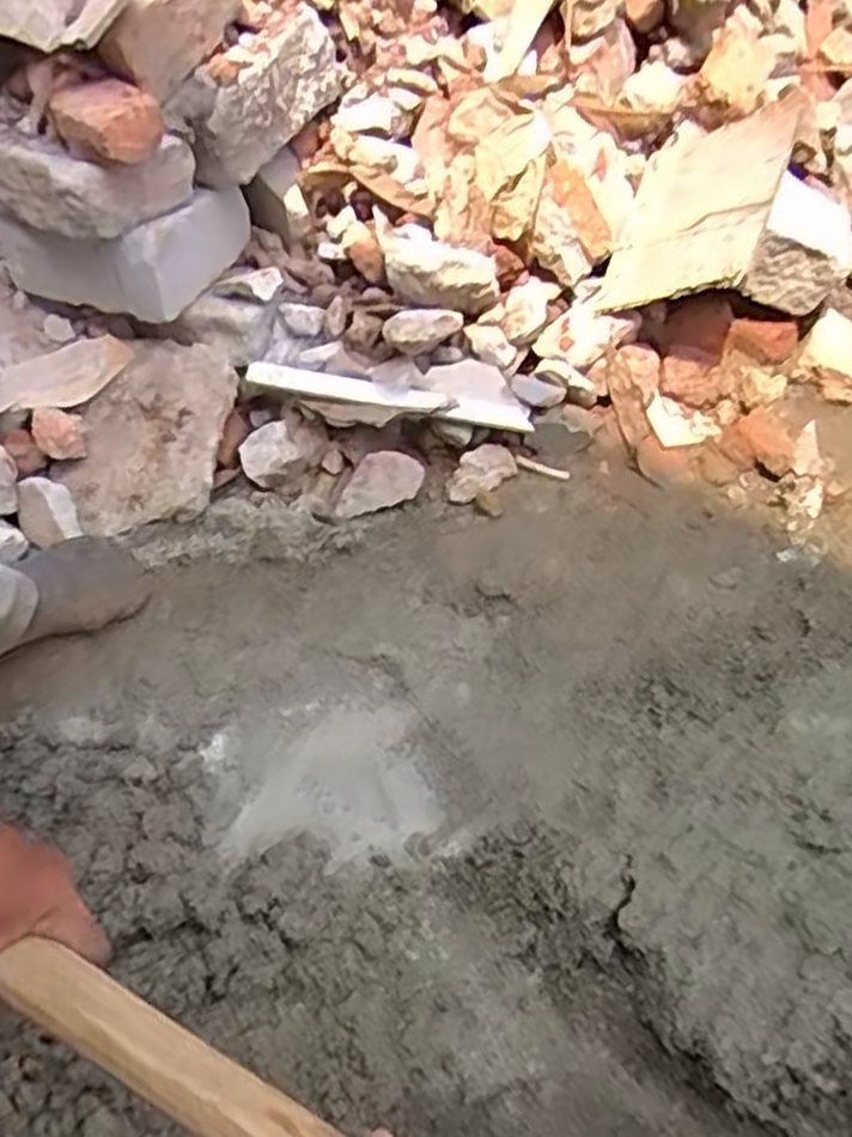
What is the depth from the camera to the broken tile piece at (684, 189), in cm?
100.5
